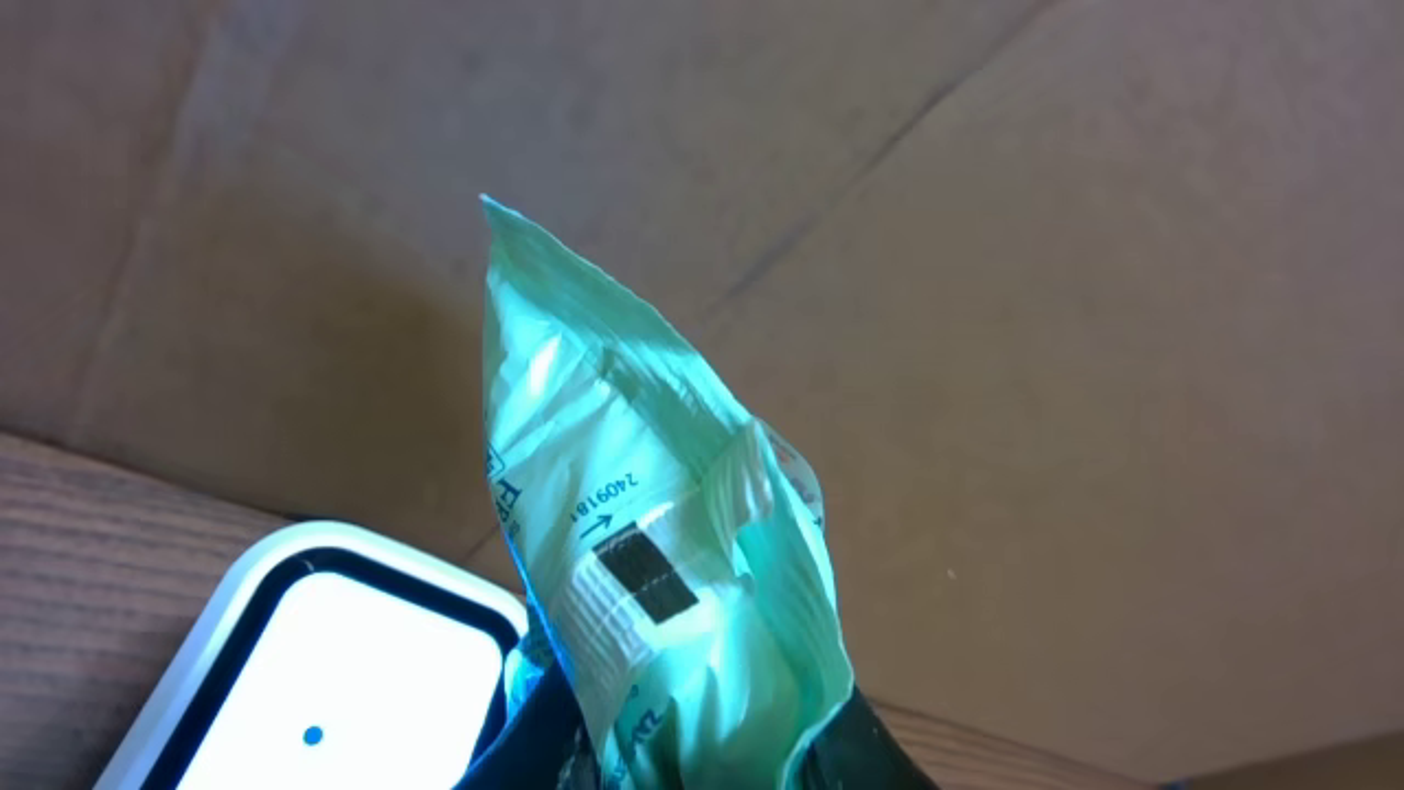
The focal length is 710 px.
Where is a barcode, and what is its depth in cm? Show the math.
Pixel: (630, 556)
Endpoints: (614, 536), (679, 613)
Size in pixels = sqrt((679 - 614)^2 + (613 - 536)^2) = 101 px
True size: about 1.1 cm
Depth = focal length * true size / size in pixels = 710 * 1.1 / 101 = 7.7 cm
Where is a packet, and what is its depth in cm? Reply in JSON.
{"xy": [654, 494], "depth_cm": 7.9}
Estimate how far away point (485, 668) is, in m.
0.199
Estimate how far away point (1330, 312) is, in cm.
23.5
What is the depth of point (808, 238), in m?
0.207
